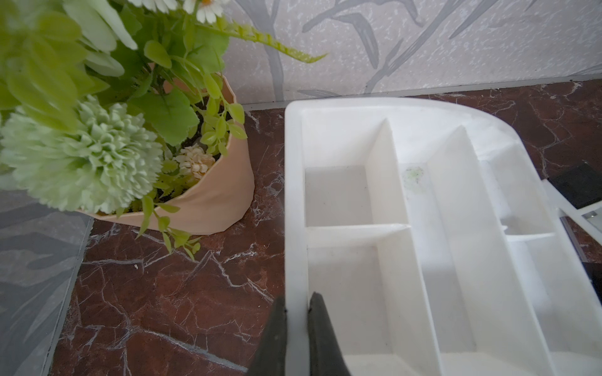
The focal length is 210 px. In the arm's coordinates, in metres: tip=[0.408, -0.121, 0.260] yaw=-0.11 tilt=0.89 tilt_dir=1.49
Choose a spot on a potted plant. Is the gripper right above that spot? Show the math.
Potted plant: pixel (124, 136)
Going straight down, the gripper lands at: (300, 305)
Gap right in the image ≈ -0.092 m
Gap up in the image ≈ 0.075 m
Image right, in the arm's axes = (cos(yaw), sin(yaw)) = (cos(-0.11), sin(-0.11)) = (0.994, -0.110)
Image up, in the arm's axes = (-sin(yaw), cos(yaw)) = (0.110, 0.994)
Move = gap right × image right + gap up × image up = -0.092 × (0.994, -0.110) + 0.075 × (0.110, 0.994) = (-0.083, 0.085) m
Goal = tip + move = (0.408, -0.121) + (-0.083, 0.085) = (0.325, -0.036) m
Length of the move = √((-0.083)² + 0.085²) = 0.119 m
Lined up (within 0.02 m)? 0.119 ≥ 0.02, so no
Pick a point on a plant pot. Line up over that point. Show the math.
Plant pot: pixel (214, 204)
Going straight down, the gripper lands at: (300, 305)
Gap right in the image ≈ -0.104 m
Gap up in the image ≈ 0.090 m
Image right, in the arm's axes = (cos(yaw), sin(yaw)) = (cos(-0.11), sin(-0.11)) = (0.994, -0.110)
Image up, in the arm's axes = (-sin(yaw), cos(yaw)) = (0.110, 0.994)
Move = gap right × image right + gap up × image up = -0.104 × (0.994, -0.110) + 0.090 × (0.110, 0.994) = (-0.093, 0.101) m
Goal = tip + move = (0.408, -0.121) + (-0.093, 0.101) = (0.315, -0.020) m
Length of the move = √((-0.093)² + 0.101²) = 0.137 m
Lined up to begin with (within 0.02 m)? 0.137 ≥ 0.02, so no
